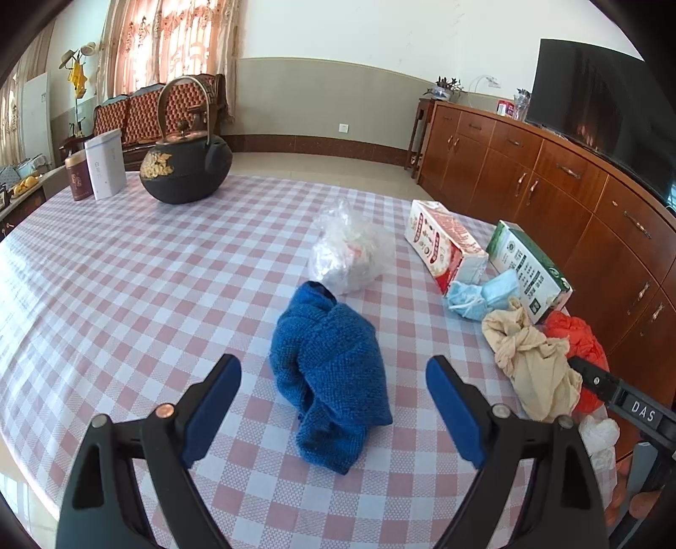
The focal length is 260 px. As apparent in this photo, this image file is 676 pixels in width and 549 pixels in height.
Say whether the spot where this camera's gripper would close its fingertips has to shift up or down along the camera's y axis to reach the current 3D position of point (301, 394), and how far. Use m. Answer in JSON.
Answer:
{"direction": "down", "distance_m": 0.020}

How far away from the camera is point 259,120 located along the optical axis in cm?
200.1

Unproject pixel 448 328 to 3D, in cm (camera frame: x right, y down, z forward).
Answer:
(9.9, 3.3, 19.6)

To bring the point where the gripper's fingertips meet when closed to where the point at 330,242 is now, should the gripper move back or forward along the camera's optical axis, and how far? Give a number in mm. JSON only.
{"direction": "forward", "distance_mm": 63}

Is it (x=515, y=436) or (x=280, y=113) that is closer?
(x=515, y=436)

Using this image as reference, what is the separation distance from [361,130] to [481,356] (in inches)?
98.54

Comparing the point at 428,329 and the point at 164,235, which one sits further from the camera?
the point at 164,235

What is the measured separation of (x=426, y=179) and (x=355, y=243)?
6.461 feet

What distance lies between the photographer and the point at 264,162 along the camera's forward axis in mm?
1944

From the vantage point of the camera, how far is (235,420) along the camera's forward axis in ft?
0.41

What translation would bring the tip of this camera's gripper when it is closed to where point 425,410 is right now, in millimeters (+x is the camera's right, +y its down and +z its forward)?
(61, 43, 12)

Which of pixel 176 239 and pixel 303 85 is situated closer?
pixel 176 239

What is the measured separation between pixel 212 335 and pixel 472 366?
19.5 centimetres

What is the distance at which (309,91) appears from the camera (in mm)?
1837

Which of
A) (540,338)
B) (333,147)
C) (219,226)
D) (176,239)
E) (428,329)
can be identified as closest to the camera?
(540,338)

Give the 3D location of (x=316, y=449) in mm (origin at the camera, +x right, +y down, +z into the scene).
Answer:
(-7, 80, 111)

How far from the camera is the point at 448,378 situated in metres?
0.09

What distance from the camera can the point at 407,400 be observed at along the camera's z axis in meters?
0.15

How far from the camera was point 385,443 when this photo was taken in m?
0.13

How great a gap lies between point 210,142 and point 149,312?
238 millimetres

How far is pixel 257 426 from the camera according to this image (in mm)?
126

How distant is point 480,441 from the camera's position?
58 millimetres

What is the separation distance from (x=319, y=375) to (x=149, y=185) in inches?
13.41

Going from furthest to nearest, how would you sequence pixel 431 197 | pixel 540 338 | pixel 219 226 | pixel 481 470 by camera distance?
pixel 431 197 → pixel 219 226 → pixel 540 338 → pixel 481 470

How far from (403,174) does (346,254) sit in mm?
2307

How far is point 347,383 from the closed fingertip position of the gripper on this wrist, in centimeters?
2.2

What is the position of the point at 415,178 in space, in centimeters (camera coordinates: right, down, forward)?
(74.9, -95.4, 201.6)
